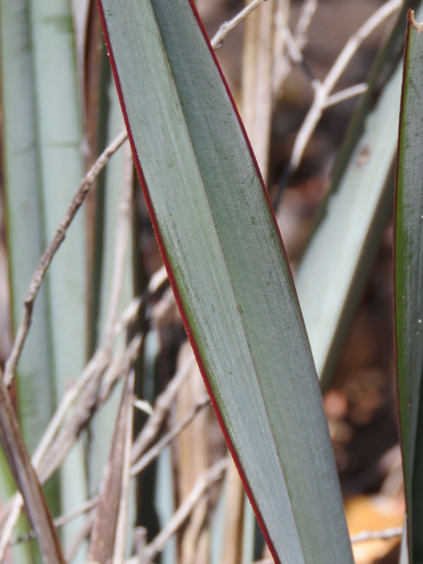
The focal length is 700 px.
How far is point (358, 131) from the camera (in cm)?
25.9
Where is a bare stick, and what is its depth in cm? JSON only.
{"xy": [52, 252], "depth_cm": 21.4}
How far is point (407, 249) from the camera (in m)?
0.181
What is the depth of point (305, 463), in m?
0.186
